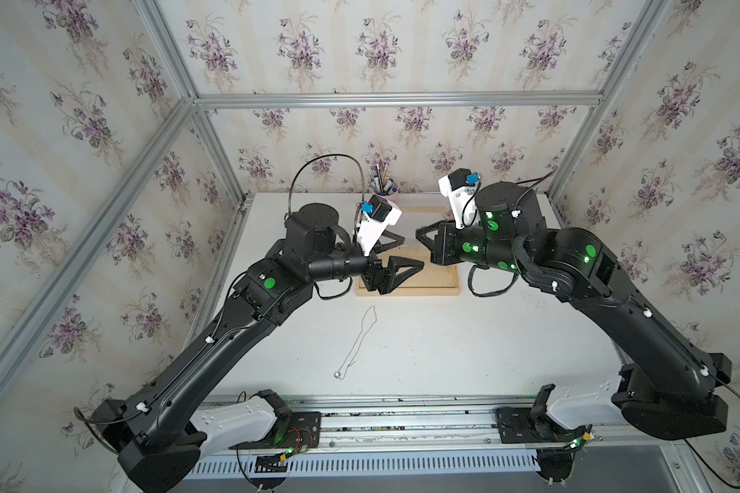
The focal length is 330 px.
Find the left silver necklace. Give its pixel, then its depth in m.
(369, 318), 0.923 m
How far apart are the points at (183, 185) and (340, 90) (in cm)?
53.1
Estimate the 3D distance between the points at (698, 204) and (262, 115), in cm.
114.7
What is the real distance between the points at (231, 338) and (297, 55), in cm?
77.6
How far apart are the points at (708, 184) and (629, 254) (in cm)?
27.5
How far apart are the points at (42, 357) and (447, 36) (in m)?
1.09
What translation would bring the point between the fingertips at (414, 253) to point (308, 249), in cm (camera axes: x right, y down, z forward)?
-15.9, -1.7, -13.3
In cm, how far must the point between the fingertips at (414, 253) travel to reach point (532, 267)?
22.9
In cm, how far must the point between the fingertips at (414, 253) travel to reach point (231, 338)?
31.5
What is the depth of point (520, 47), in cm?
89.3
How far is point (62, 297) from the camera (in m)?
0.54
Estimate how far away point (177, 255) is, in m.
0.91
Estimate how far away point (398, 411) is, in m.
0.79
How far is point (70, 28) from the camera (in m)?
0.60
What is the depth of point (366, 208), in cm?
49.8
